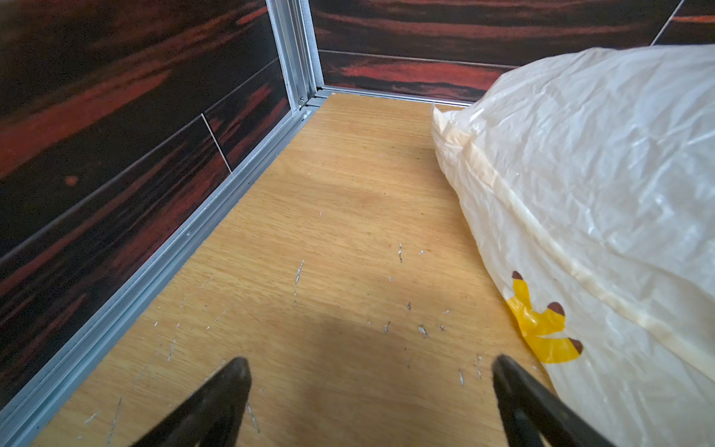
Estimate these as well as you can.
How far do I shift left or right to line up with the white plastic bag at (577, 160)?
100 mm right
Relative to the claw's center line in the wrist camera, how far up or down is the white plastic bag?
60 mm up
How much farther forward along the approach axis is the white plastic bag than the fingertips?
57 mm
